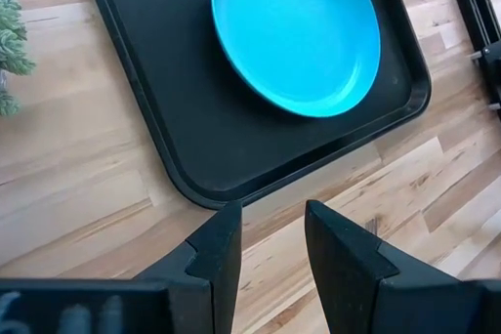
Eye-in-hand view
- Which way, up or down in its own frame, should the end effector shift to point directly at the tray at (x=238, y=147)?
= Down
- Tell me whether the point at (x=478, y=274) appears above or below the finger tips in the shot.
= Below
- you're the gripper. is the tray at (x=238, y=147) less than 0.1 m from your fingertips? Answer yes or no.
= No
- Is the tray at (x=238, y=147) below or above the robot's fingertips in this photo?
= Above
